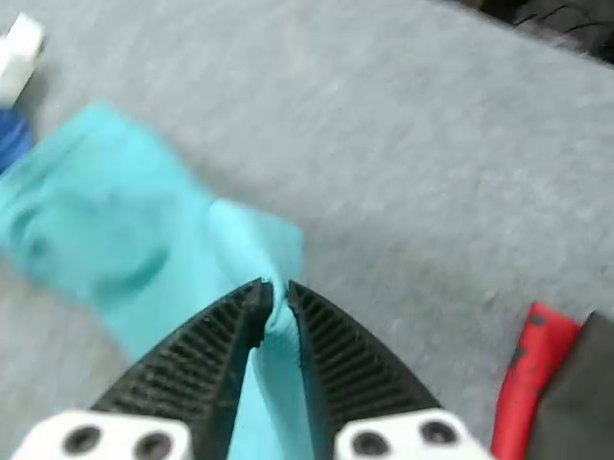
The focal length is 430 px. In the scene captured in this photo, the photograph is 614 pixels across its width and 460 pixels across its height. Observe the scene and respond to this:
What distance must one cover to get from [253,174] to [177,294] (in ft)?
0.340

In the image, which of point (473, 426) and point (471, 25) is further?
point (471, 25)

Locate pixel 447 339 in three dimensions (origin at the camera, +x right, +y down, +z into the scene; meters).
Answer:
(0.098, 0.077, 0.292)

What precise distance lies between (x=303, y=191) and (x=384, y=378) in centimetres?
23.7

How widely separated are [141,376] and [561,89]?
35.9cm

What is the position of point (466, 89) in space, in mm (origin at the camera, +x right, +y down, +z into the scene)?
(126, -104, 334)

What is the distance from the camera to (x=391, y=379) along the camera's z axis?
92mm

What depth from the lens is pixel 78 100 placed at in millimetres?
347

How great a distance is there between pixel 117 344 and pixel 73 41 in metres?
0.249

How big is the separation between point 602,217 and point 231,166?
0.268 meters

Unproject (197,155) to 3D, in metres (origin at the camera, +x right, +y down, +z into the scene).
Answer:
(-0.079, -0.053, 0.331)

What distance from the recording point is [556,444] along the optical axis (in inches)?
9.72

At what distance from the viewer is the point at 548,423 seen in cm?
25.4

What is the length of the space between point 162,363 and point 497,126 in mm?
310

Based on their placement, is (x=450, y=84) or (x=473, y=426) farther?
(x=450, y=84)

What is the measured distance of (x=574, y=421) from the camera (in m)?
0.251

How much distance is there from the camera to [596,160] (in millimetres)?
317

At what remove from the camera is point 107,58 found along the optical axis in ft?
1.164

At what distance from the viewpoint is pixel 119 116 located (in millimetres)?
337

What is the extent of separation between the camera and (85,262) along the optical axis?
298mm
